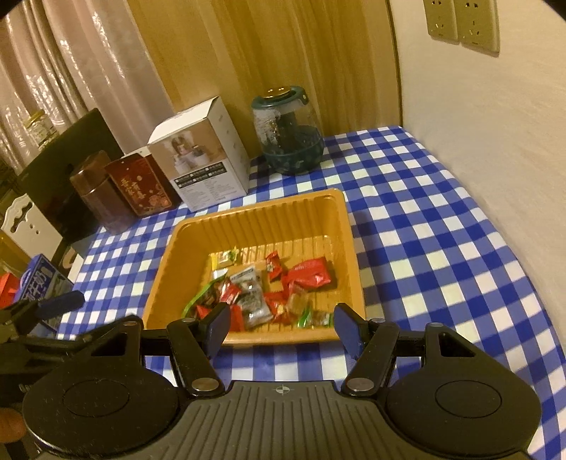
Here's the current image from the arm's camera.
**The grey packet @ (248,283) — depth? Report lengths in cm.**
I'd say 34.6 cm.

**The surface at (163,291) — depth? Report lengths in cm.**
I'd say 33.8 cm.

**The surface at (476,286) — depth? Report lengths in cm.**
I'd say 26.8 cm.

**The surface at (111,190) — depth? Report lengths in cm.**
I'd say 50.8 cm.

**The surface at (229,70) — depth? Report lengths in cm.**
I'd say 44.5 cm.

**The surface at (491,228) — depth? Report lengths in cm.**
I'd say 30.5 cm.

